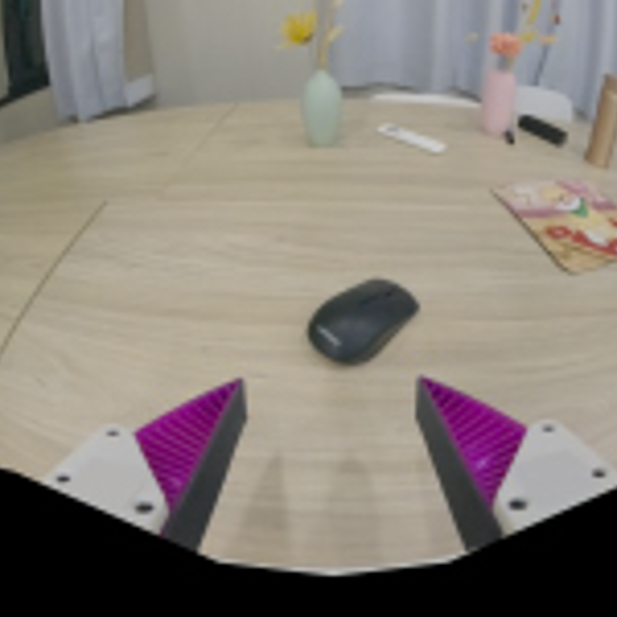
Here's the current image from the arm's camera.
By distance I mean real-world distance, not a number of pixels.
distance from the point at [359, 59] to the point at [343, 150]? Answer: 694 mm
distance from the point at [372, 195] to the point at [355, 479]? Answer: 371 mm
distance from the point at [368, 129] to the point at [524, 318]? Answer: 504 mm
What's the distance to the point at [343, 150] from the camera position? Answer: 578 mm
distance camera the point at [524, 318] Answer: 315 mm
